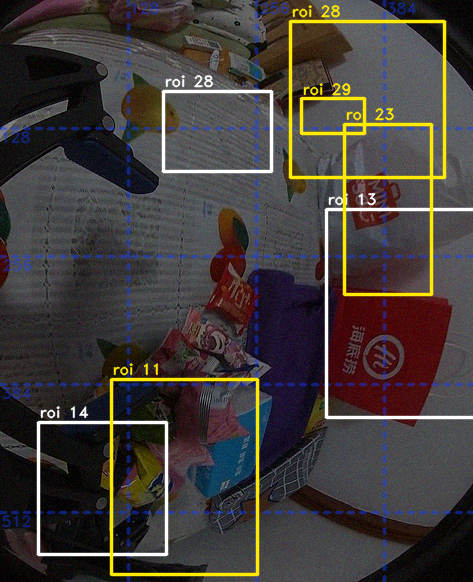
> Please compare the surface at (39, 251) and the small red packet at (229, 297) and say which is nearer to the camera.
The surface at (39, 251).
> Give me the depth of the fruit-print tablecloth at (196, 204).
About 205 mm.
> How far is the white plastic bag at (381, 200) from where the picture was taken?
About 273 mm.
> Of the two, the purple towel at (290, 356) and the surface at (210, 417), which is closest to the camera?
The surface at (210, 417).
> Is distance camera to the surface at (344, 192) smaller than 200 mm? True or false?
False.
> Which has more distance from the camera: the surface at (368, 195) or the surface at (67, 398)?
The surface at (368, 195).
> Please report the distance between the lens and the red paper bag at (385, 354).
About 306 mm.
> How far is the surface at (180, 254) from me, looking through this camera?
About 202 mm.
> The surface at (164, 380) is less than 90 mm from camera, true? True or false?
False.
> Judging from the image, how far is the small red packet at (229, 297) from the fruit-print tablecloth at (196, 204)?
About 97 mm.
